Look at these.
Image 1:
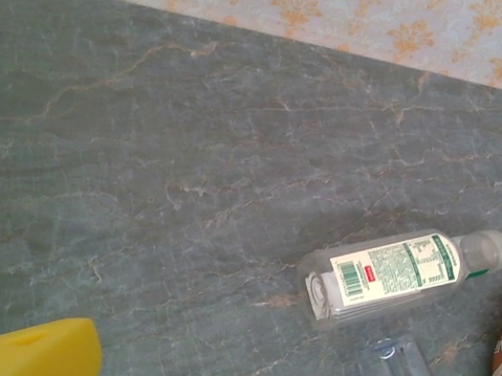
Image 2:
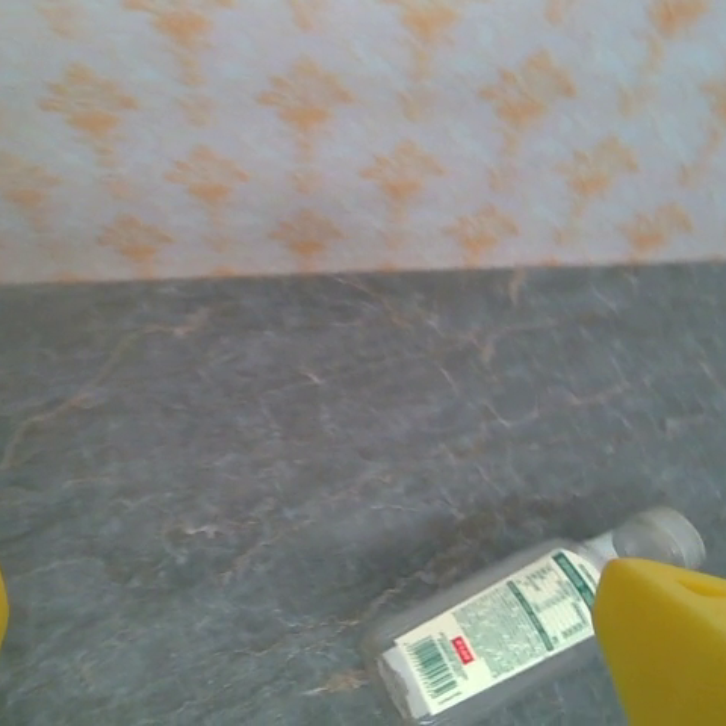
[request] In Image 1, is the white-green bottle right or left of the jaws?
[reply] right
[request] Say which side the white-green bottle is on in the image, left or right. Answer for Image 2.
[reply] right
